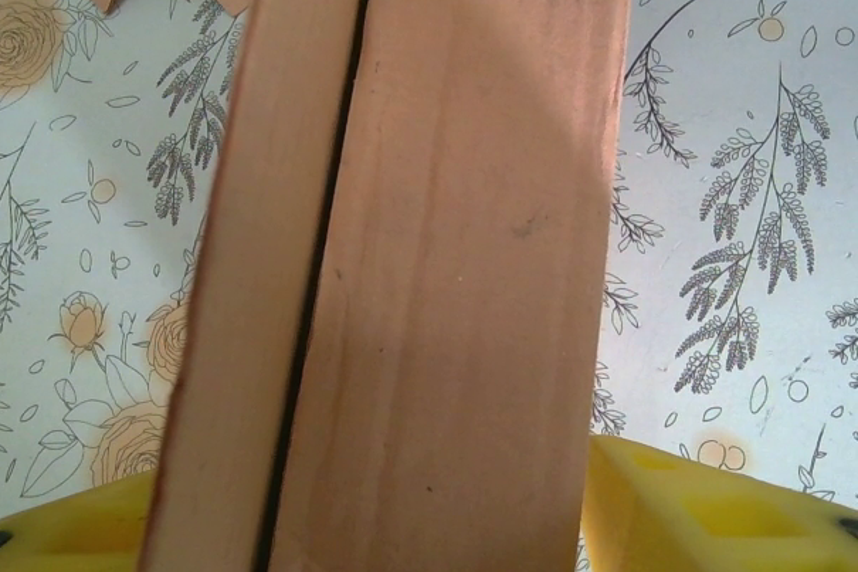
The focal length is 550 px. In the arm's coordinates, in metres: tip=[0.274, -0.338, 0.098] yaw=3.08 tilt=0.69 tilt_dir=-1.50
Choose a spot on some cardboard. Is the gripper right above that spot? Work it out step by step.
Cardboard: at (434, 477)
Where the gripper would land: (419, 468)
Error right in the picture ≈ 0.005 m
Error up in the picture ≈ 0.002 m
Picture right, in the arm's axes = (cos(yaw), sin(yaw)) = (cos(3.08), sin(3.08)) = (-0.998, 0.062)
Picture up, in the arm's axes = (-sin(yaw), cos(yaw)) = (-0.062, -0.998)
Move = error right × picture right + error up × picture up = 0.005 × (-0.998, 0.062) + 0.002 × (-0.062, -0.998) = (-0.005, -0.002) m
New position = tip + move = (0.274, -0.338) + (-0.005, -0.002) = (0.269, -0.340) m
Distance to move = √((-0.005)² + (-0.002)²) = 0.005 m
Lined up (within 0.02 m)? 0.005 < 0.02, so yes
